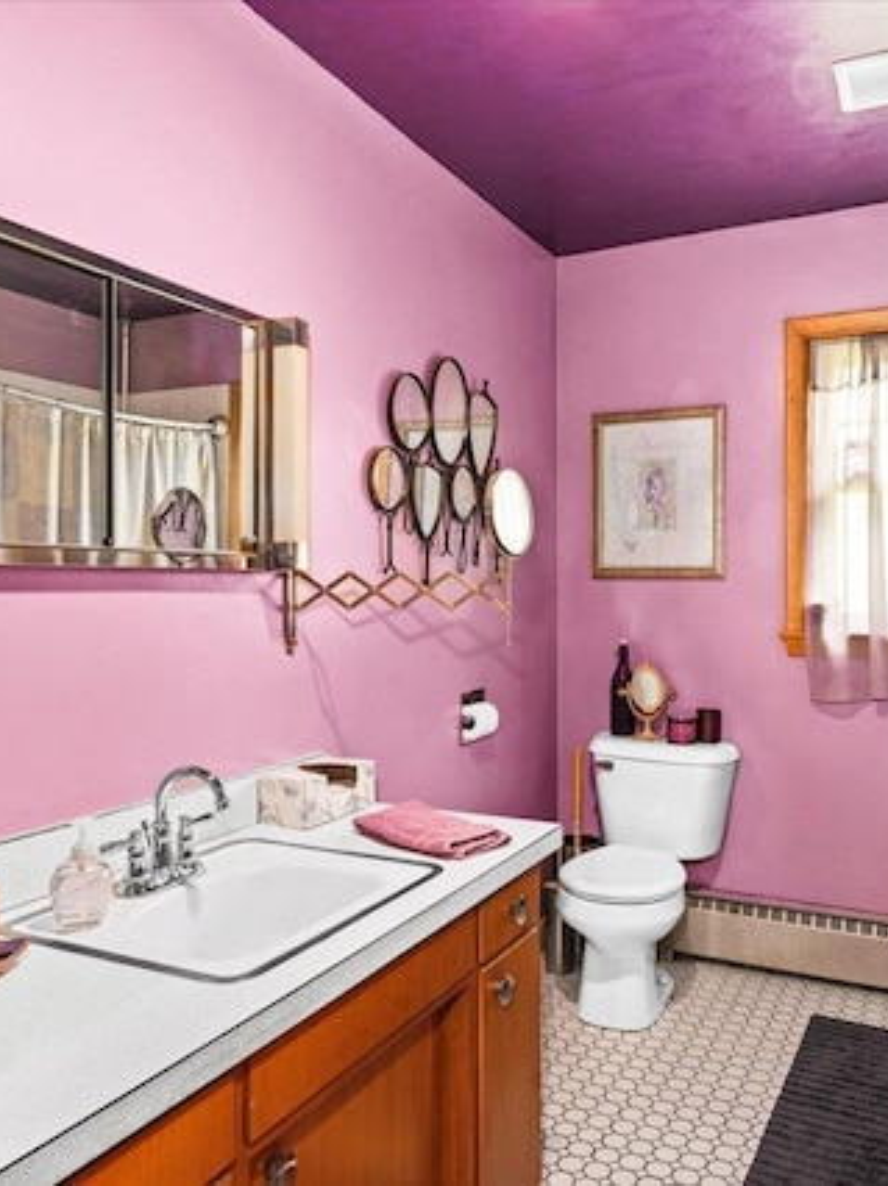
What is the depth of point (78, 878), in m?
1.438
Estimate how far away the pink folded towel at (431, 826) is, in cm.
189.3
